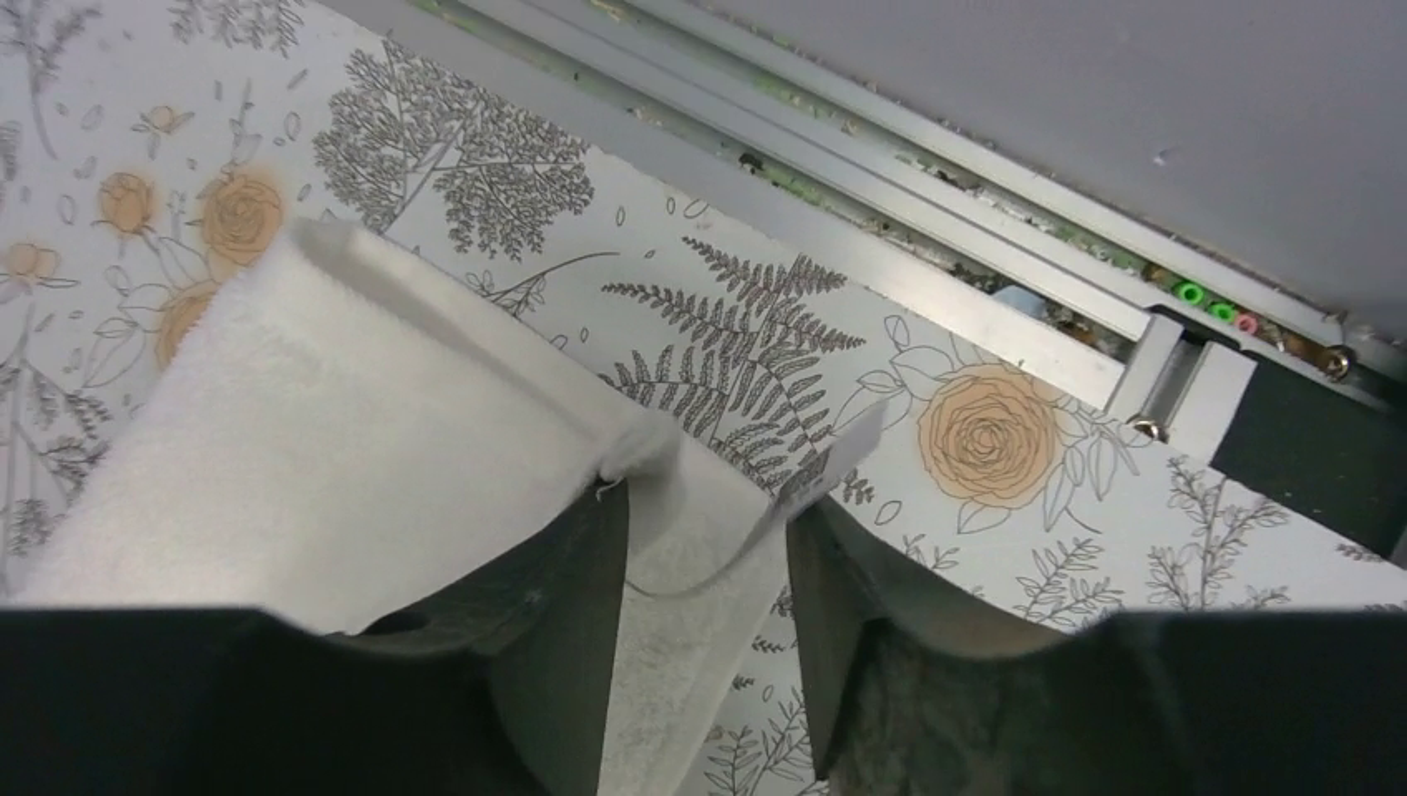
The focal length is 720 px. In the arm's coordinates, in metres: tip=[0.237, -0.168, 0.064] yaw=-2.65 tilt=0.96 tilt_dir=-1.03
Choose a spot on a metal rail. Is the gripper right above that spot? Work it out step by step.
Metal rail: at (929, 183)
Where the gripper would land: (722, 481)
Offset right in the picture: about 0.068 m
Offset up in the picture: about 0.099 m
Picture right, in the arm's axes = (cos(yaw), sin(yaw)) = (cos(-2.65), sin(-2.65)) = (-0.882, -0.472)
Picture up, in the arm's axes = (-sin(yaw), cos(yaw)) = (0.472, -0.882)
Move = offset right * picture right + offset up * picture up = 0.068 * (-0.882, -0.472) + 0.099 * (0.472, -0.882) = (-0.013, -0.119) m
Goal = tip + move = (0.237, -0.168) + (-0.013, -0.119) = (0.224, -0.287) m
Length of the move = sqrt((-0.013)^2 + (-0.119)^2) = 0.120 m
Lined up (within 0.02 m)? 0.120 >= 0.02, so no
